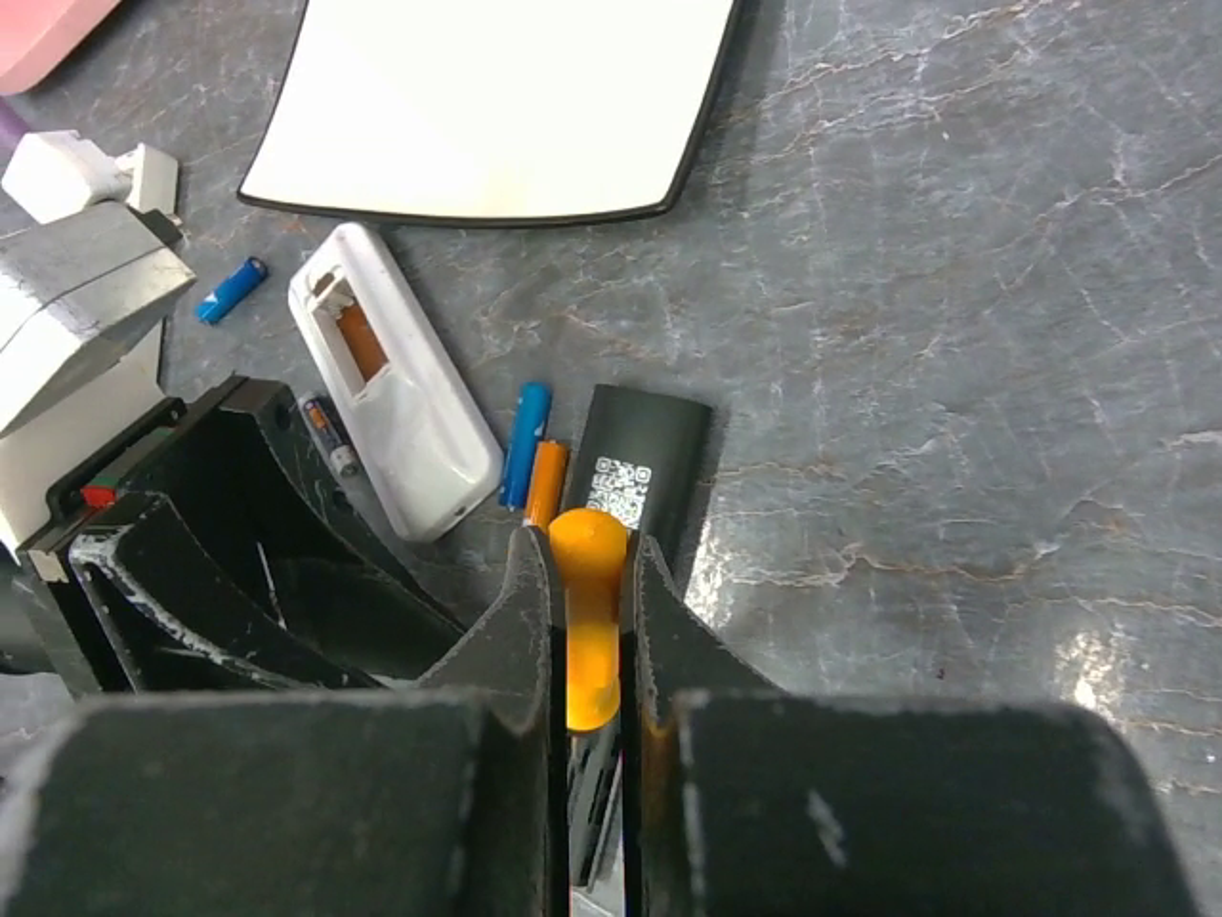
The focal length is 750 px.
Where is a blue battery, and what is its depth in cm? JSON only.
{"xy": [537, 396], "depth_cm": 25.2}
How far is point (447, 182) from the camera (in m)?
0.279
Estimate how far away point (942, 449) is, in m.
0.199
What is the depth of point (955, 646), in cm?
19.1
